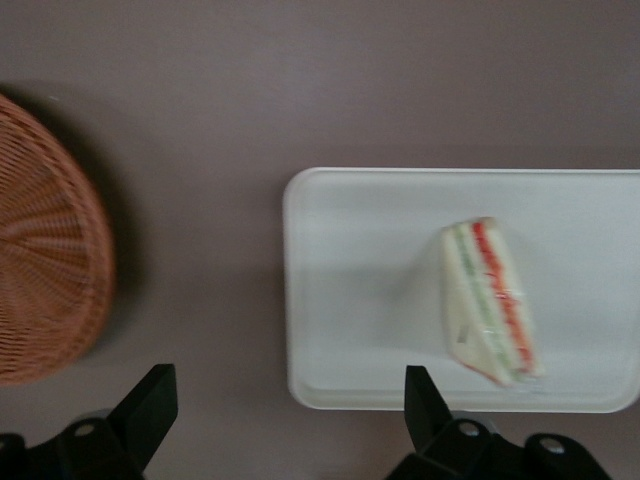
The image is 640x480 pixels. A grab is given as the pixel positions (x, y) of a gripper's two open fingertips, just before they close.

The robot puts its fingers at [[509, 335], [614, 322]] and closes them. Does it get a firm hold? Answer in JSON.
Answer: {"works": false, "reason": "finger_hits_object"}

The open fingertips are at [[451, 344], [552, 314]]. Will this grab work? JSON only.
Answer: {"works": true}

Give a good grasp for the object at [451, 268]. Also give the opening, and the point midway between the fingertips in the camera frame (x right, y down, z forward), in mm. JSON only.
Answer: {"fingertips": [[456, 368], [550, 338]], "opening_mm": 78, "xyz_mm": [146, 88, 313]}

